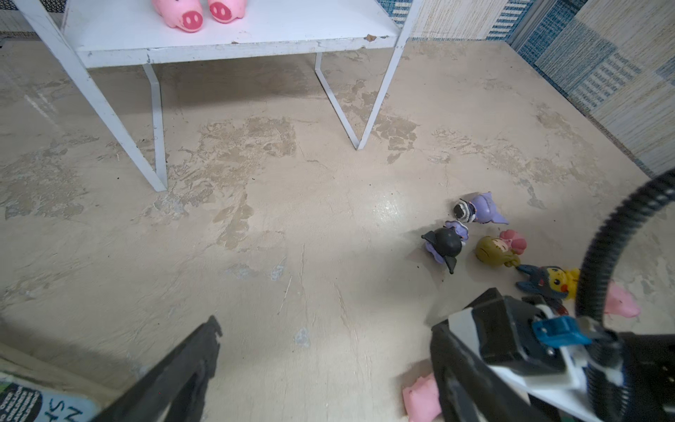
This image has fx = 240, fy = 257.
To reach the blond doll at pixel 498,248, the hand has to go right.
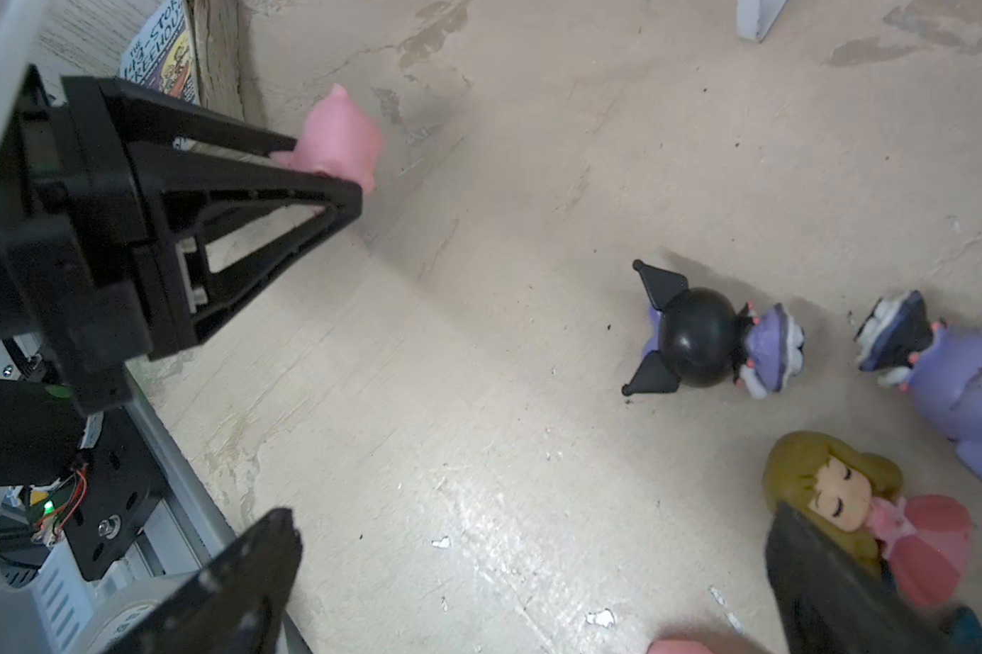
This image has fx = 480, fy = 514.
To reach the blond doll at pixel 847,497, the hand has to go right.
